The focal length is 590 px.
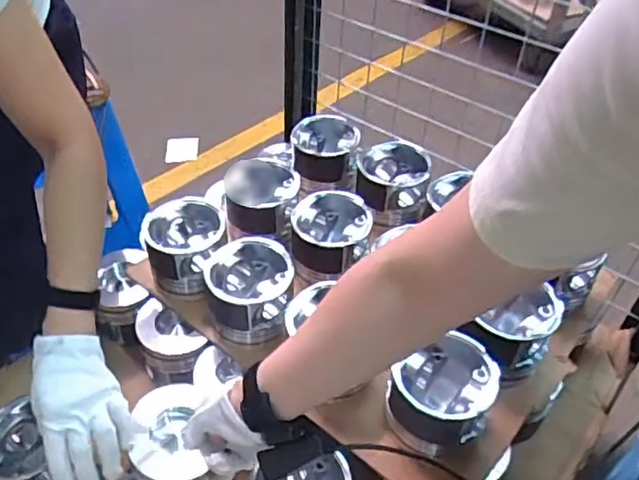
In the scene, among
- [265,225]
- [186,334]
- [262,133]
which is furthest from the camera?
[262,133]

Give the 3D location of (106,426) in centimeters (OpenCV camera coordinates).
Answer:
(-22.4, 19.6, 61.1)

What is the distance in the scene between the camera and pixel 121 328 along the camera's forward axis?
2.829 ft

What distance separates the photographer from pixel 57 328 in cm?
64.2

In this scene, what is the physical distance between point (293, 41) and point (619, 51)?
2.785 ft

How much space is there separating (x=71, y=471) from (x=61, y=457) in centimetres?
2.0

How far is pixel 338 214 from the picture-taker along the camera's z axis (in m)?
0.876

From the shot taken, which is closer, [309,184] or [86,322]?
[86,322]

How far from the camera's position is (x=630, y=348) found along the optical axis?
87.7cm

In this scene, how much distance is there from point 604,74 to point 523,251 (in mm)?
116

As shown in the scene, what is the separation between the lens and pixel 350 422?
698 mm

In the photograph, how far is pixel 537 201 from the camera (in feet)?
1.017

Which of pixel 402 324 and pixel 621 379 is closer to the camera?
pixel 402 324

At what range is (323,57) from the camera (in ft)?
3.300

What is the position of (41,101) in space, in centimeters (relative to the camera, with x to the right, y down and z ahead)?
(-29.5, -14.7, 61.3)

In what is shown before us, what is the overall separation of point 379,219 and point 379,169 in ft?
0.283

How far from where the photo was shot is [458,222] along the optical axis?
40.9 centimetres

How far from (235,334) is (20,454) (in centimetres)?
30.4

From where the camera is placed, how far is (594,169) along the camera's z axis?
0.900 ft

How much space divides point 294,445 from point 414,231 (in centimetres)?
26.3

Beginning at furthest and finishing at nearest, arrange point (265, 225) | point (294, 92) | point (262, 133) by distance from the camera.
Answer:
1. point (262, 133)
2. point (294, 92)
3. point (265, 225)

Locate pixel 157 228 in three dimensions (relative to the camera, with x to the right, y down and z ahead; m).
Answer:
(-0.231, -0.017, 0.833)

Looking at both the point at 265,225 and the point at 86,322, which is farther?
the point at 265,225
